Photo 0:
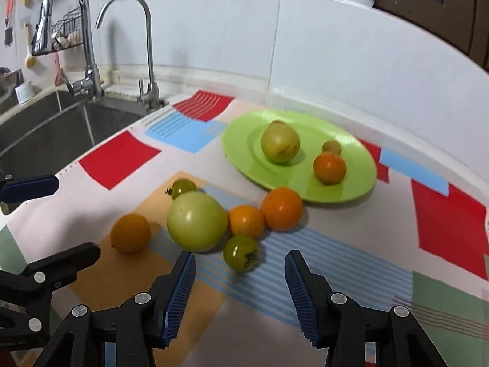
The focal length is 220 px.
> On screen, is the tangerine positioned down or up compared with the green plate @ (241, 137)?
Down
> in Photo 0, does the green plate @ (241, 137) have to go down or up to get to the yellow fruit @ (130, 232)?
Down
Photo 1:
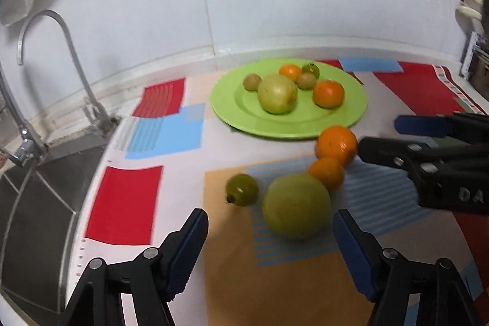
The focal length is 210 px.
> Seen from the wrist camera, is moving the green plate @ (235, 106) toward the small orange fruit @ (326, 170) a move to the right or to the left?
Right
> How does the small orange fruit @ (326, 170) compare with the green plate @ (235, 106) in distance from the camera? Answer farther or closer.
Closer
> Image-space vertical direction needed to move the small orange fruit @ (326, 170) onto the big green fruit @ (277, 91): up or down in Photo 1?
Up
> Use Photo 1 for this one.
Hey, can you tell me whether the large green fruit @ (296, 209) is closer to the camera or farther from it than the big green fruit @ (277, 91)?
Closer
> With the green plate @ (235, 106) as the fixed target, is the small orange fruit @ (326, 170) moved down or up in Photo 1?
Up
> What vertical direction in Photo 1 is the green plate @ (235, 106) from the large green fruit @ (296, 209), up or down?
Up
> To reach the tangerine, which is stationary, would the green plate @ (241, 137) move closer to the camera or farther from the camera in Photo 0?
Closer
